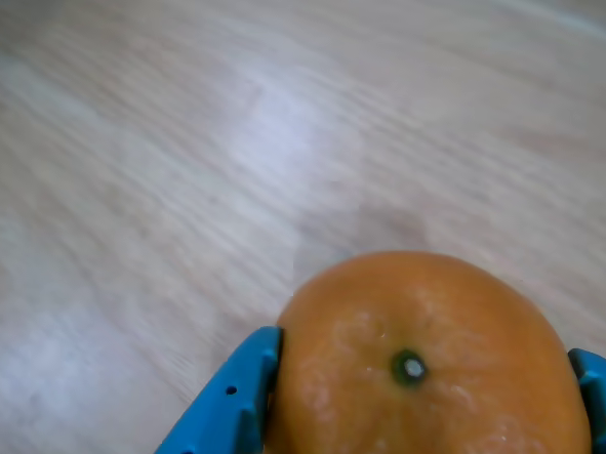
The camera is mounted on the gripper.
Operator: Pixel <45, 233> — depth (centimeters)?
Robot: About 16.4 centimeters.
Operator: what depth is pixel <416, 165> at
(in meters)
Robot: The camera is 0.160 meters from pixel <416, 165>.
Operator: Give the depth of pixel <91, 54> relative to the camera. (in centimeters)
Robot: 18.9 centimeters or so.
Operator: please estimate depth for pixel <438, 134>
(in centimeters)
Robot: It's roughly 16.3 centimeters from the lens.
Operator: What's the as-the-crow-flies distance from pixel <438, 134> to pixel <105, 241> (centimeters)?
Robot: They're about 15.8 centimeters apart.
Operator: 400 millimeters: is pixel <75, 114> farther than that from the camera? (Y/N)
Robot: N
